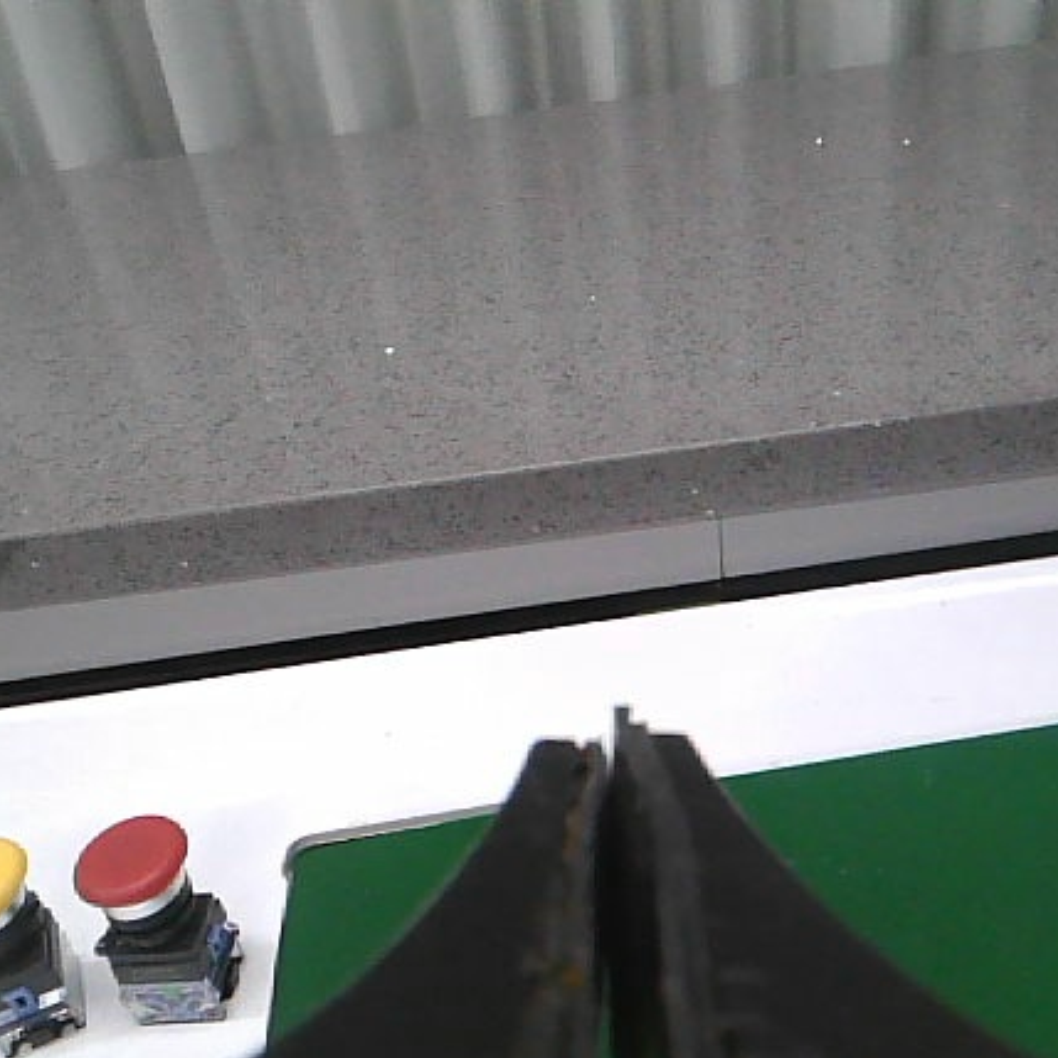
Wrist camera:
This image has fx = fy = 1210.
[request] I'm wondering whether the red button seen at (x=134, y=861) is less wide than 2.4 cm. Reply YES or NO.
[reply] NO
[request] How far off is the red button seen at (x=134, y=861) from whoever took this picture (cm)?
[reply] 42.0 cm
